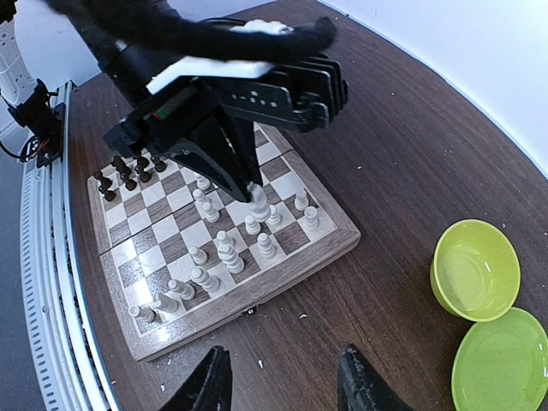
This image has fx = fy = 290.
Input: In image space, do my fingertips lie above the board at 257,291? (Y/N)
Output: N.
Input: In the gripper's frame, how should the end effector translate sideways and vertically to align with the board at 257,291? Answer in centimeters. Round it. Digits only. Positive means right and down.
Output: (-2, 11)
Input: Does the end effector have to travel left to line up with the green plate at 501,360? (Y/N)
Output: N.
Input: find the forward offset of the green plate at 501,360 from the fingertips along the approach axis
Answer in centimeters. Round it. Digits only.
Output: 8
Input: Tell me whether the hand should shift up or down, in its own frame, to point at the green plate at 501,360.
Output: down
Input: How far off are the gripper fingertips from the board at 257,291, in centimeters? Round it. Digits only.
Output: 20
